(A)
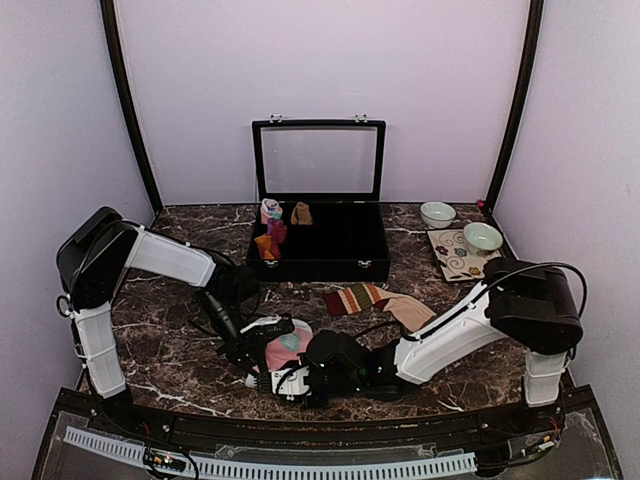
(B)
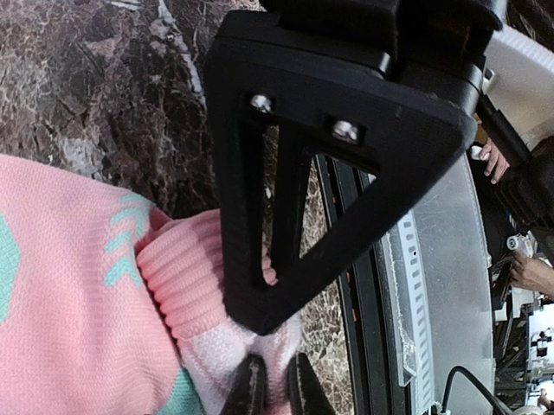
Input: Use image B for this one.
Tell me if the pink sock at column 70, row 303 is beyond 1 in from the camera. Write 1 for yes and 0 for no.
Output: 1
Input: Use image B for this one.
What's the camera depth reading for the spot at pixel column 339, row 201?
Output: It's 7.5 in away.
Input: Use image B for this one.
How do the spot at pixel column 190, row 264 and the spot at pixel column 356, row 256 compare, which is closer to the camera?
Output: Should be the spot at pixel column 356, row 256.
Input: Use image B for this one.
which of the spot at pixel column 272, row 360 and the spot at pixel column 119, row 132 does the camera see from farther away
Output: Farther: the spot at pixel column 119, row 132
